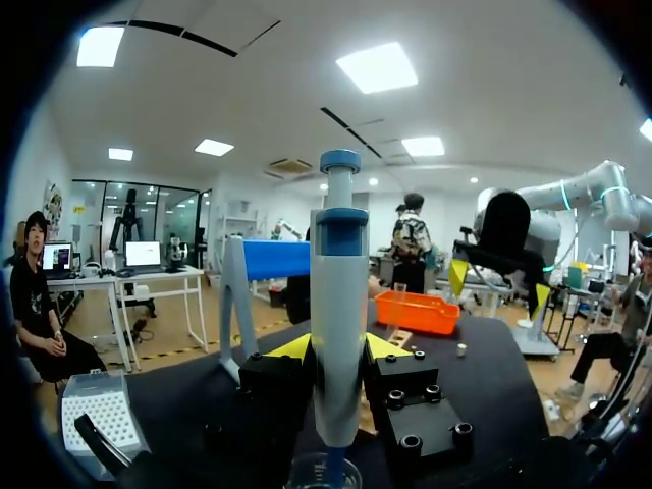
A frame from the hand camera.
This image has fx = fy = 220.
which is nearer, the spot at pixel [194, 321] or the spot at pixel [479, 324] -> spot at pixel [479, 324]
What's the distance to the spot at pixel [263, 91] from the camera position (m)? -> 1.8
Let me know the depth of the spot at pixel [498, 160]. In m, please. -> 2.7
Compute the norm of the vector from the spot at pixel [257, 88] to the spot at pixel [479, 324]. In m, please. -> 2.7
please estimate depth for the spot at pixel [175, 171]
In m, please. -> 3.9
